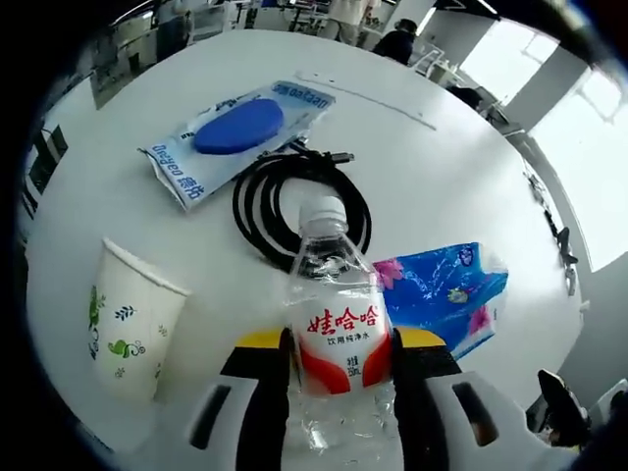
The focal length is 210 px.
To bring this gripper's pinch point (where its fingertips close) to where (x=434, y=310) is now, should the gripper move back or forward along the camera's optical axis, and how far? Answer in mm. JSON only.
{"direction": "forward", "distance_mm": 27}

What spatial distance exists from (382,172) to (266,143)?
0.131m

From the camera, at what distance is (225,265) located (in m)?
0.135

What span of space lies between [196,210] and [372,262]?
155 millimetres

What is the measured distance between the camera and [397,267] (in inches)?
6.50

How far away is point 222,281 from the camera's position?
5.10 inches

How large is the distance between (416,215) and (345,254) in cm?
14.4

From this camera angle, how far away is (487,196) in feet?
1.018

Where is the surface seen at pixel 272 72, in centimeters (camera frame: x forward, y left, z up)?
(27.6, 11.5, 31.3)

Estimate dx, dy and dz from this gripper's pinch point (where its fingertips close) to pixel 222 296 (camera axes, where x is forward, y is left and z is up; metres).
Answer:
(0.001, 0.075, 0.012)

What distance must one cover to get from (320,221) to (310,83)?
1.041 ft

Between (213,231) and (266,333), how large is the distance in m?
0.093

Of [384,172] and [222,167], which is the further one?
[384,172]

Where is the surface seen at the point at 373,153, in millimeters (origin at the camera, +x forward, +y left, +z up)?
(238, -48, 109)

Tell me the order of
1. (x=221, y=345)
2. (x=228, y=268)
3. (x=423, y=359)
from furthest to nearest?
(x=228, y=268) → (x=221, y=345) → (x=423, y=359)

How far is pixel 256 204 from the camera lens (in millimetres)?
161

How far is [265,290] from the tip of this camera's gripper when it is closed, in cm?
5.0

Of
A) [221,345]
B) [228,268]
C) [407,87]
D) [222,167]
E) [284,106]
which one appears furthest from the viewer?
[407,87]

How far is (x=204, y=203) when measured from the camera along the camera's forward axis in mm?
147

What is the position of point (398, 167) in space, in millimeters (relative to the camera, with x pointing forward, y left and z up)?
(243, -81, 94)

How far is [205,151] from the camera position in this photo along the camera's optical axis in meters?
0.158

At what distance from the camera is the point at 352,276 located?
0.097 metres

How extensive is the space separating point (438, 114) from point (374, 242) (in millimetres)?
465

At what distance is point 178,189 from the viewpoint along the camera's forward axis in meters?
0.127

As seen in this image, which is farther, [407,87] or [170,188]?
[407,87]

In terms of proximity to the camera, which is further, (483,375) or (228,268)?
(483,375)

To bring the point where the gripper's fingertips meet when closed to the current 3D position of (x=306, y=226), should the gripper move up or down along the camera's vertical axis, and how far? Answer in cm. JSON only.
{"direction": "up", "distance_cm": 5.9}
